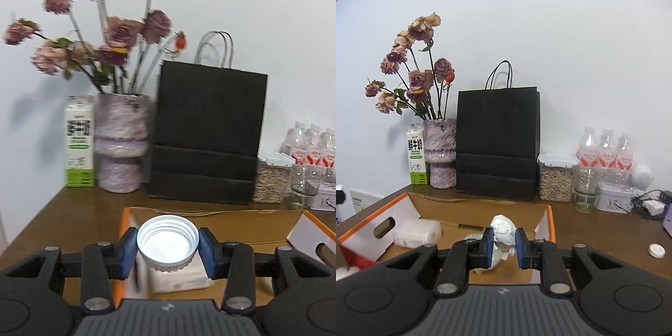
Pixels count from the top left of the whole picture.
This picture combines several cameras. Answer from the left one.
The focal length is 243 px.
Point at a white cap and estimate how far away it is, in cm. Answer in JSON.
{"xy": [168, 244], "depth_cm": 13.1}
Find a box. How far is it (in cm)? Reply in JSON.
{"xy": [332, 249], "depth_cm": 31.4}
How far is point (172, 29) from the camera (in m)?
0.576
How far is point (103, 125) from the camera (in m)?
0.543
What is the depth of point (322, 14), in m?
0.533
